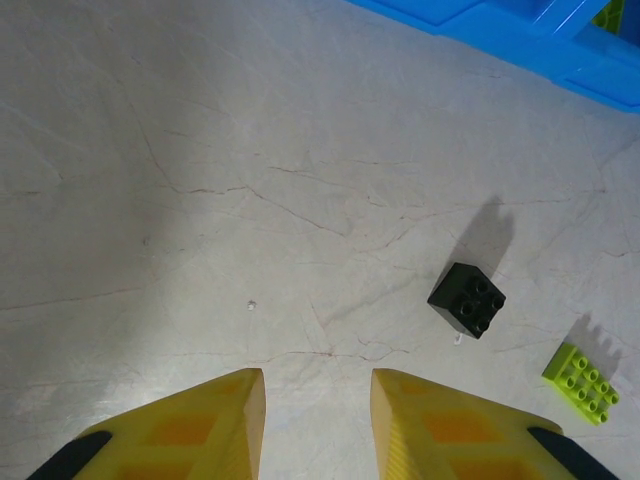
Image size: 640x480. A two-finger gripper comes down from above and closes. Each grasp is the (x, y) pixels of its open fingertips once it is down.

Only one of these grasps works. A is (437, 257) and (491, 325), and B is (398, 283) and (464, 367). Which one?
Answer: A

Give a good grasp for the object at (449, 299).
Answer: [[422, 259], [492, 340]]

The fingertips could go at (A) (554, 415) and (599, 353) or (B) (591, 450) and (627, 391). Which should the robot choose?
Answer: A

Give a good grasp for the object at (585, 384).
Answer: [[556, 414], [596, 353]]

